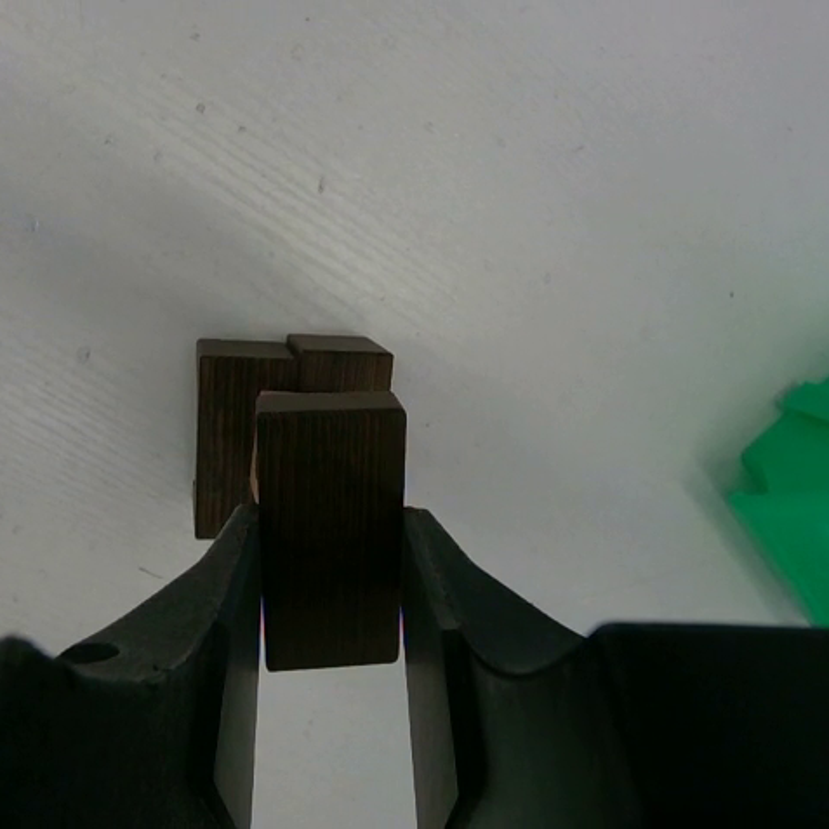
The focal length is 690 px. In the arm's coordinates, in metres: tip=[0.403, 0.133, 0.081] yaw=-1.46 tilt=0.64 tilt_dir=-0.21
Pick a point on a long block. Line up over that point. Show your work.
Long block: at (332, 515)
Spot straight below the gripper: (339, 504)
Offset right in the image ≈ -0.005 m
Offset up in the image ≈ 0.006 m
Image right, in the arm's axes = (cos(yaw), sin(yaw)) = (cos(-1.46), sin(-1.46)) = (0.111, -0.994)
Image up, in the arm's axes = (-sin(yaw), cos(yaw)) = (0.994, 0.111)
Move = offset right × image right + offset up × image up = -0.005 × (0.111, -0.994) + 0.006 × (0.994, 0.111) = (0.005, 0.006) m
Target = tip + move = (0.403, 0.133) + (0.005, 0.006) = (0.408, 0.139) m
Distance to move = √(0.005² + 0.006²) = 0.008 m
Lined up before moving (within 0.02 m)? 0.008 < 0.02, so yes
